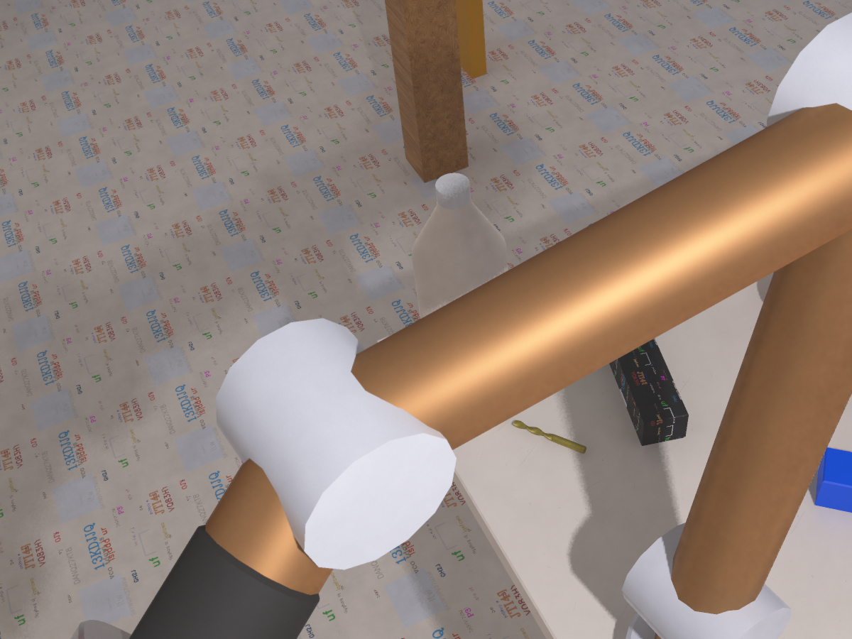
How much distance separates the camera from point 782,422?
65.0 cm

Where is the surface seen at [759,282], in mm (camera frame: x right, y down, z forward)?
(388, -43, 1220)

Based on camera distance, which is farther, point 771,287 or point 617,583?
point 617,583

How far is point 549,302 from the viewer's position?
0.513 meters

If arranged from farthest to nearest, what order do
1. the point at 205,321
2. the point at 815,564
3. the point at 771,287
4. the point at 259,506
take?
the point at 205,321 → the point at 815,564 → the point at 771,287 → the point at 259,506

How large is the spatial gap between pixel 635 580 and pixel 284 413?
0.426 m

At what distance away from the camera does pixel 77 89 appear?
9.676 feet

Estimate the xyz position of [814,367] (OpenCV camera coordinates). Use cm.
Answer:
(22.8, 2.8, 61.6)

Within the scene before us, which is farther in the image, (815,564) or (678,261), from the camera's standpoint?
(815,564)

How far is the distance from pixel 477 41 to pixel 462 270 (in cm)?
192.4

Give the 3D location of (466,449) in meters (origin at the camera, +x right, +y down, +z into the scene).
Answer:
(0.042, 0.136, 1.097)

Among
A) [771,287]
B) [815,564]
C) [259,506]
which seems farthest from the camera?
[815,564]

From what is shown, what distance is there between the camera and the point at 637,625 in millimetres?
911

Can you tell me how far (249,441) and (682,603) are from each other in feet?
1.393

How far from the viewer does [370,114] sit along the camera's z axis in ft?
8.990

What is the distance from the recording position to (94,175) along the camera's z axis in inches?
105.17

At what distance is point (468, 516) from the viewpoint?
1.883 metres

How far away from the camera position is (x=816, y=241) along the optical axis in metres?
0.530

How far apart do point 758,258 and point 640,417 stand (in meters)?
0.559

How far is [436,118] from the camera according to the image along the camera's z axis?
2.411 m

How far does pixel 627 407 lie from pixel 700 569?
35.3 cm

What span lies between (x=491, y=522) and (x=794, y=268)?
517mm
